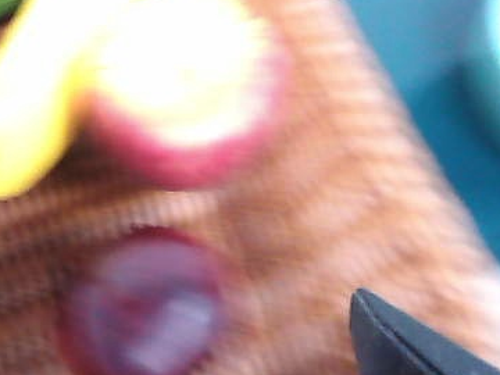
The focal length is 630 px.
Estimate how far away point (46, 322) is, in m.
0.24
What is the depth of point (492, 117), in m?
0.29
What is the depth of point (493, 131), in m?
0.29
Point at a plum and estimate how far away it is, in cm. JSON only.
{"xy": [143, 314], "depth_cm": 18.5}
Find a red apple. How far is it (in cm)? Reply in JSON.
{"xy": [186, 89], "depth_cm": 20.5}
